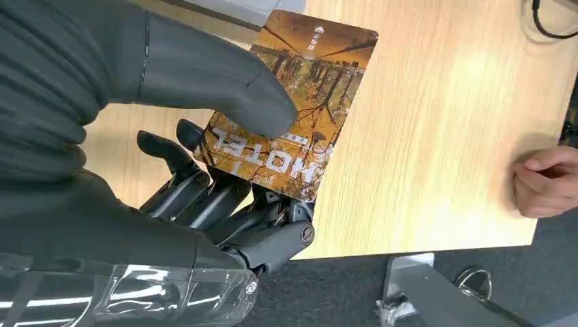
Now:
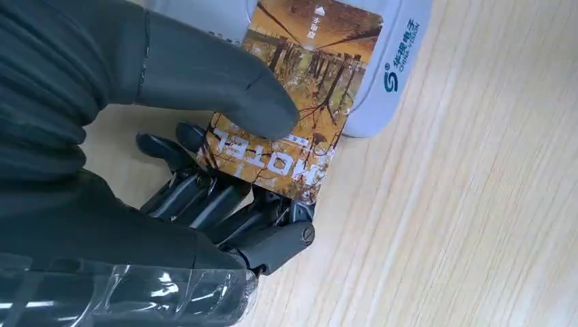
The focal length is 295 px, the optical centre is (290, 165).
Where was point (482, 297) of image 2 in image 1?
[379, 156]
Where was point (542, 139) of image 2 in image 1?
[401, 37]
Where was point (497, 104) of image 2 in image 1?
[369, 12]
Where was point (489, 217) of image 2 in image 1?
[375, 98]
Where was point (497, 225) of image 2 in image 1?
[381, 103]
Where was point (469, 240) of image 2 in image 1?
[365, 116]
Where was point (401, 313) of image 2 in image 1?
[328, 175]
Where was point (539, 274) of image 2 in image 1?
[412, 135]
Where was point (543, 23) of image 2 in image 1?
out of view
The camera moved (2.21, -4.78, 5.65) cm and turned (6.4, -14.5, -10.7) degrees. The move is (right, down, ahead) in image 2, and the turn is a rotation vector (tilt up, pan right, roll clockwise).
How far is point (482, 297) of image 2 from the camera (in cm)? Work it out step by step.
Same point in image 1: (379, 156)
Lens distortion: small
Without the rotation = (379, 156) rotated by (-6.4, 14.5, 10.7) degrees = (467, 216)
Disparity in y = 216 − 297 = -81 px
Pixels from centre = 216 − 165 = 51 px
Depth = (focal length × move down − pixels from centre × move ahead) / disparity = (295 × (-4.78) − 51 × 5.65) / (-81) = (-1410.1 − 288.15) / (-81) = -1698.25 / (-81) = 21.0 cm
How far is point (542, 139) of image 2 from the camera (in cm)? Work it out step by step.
Same point in image 1: (401, 37)
Lens distortion: small
Without the rotation = (401, 37) rotated by (-6.4, 14.5, 10.7) degrees = (513, 91)
Disparity in y = 91 − 139 = -48 px
Pixels from centre = 91 − 165 = -74 px
Depth = (focal length × move down − pixels from centre × move ahead) / disparity = (295 × (-4.78) − (-74) × 5.65) / (-48) = (-1410.1 − (-418.1)) / (-48) = -992 / (-48) = 20.7 cm
